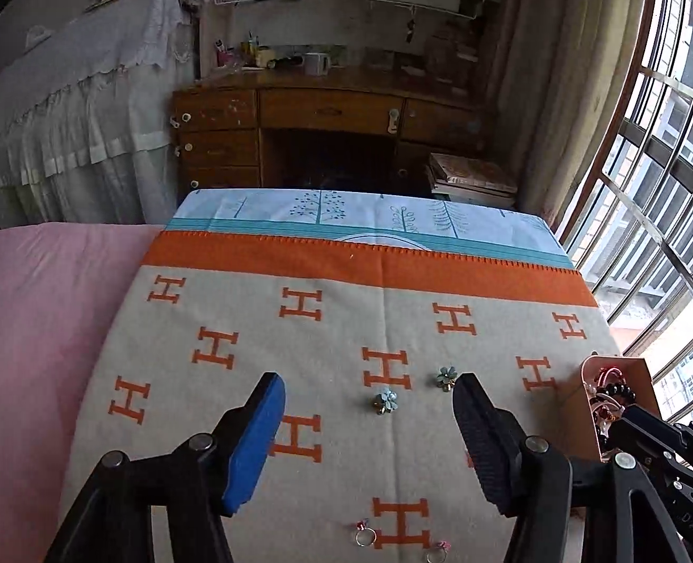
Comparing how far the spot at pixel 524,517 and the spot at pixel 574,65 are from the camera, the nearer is the spot at pixel 524,517.
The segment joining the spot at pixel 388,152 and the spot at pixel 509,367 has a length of 42.0 in.
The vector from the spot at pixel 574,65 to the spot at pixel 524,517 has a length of 34.8 in.
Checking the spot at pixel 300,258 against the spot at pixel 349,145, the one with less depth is the spot at pixel 300,258.
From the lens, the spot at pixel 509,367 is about 12.2 in away.
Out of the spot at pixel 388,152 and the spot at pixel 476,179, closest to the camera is the spot at pixel 476,179.
